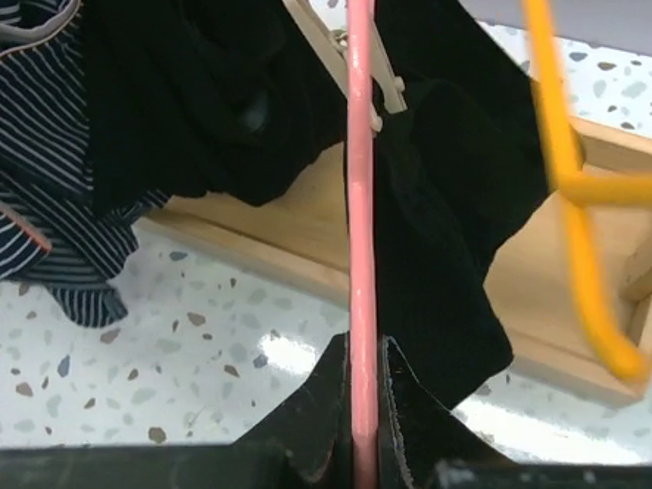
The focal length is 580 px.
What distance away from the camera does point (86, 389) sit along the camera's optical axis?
573mm

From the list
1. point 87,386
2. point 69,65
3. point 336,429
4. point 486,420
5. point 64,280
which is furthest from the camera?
point 87,386

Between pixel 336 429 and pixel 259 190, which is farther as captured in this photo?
pixel 259 190

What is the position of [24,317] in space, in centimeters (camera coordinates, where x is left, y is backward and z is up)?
(31.0, -61.5, -7.6)

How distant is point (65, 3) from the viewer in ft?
1.133

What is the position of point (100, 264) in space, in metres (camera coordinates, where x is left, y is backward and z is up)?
(0.167, -0.443, -0.015)

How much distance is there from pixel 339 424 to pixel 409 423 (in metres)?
0.011

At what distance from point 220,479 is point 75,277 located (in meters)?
0.422

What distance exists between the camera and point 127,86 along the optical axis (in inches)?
15.44

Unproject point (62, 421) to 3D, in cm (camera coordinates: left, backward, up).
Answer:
(25.3, -56.5, -17.1)

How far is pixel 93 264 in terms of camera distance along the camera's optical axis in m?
0.435

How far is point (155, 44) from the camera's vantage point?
37.2 cm

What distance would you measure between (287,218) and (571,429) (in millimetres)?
337

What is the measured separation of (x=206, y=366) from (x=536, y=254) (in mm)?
335

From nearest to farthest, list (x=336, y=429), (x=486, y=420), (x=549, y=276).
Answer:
(x=336, y=429), (x=486, y=420), (x=549, y=276)

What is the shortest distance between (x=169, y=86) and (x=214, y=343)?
26.5cm

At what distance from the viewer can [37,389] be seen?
0.582 metres

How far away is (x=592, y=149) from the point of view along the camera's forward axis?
1.862ft

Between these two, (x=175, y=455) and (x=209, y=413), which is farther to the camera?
(x=209, y=413)

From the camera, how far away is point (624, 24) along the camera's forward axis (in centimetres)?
59.0

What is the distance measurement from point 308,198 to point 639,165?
0.329 meters

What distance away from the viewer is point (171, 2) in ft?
1.188

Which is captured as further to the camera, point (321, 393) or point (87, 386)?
point (87, 386)
